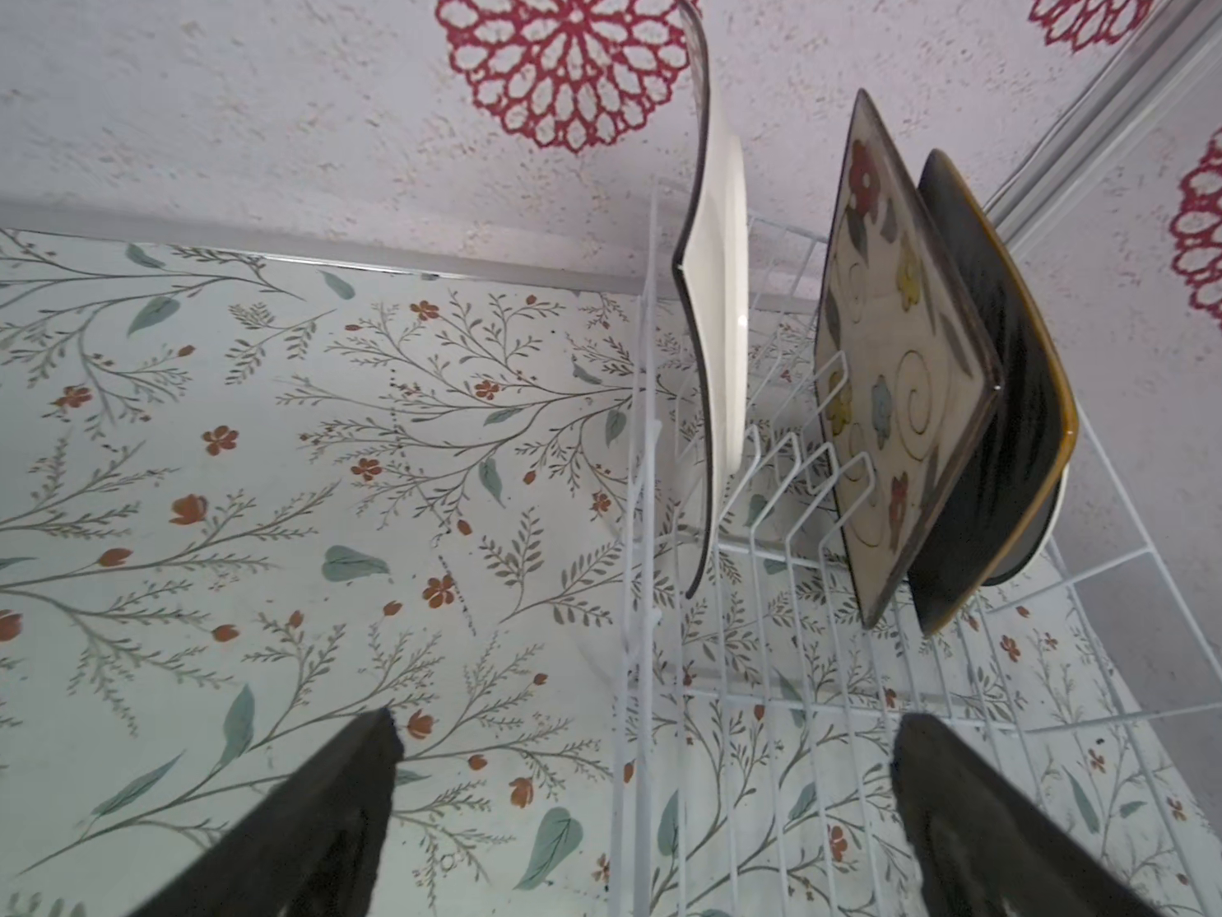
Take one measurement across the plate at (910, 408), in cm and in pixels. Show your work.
Real span ~ 21.9 cm
Edge pixels: (860, 91), (932, 527)
Apparent span = sqrt((932 - 860)**2 + (527 - 91)**2) = 442 px
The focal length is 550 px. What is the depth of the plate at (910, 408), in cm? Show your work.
Distance = focal length * real span / apparent span = 550 * 21.9 / 442 = 27.3 cm
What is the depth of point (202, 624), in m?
0.25
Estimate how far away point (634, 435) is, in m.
0.40
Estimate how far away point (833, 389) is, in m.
0.41
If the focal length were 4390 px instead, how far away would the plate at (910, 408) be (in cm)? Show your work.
Distance = focal length * real span / apparent span = 4390 * 21.9 / 442 = 217.5 cm
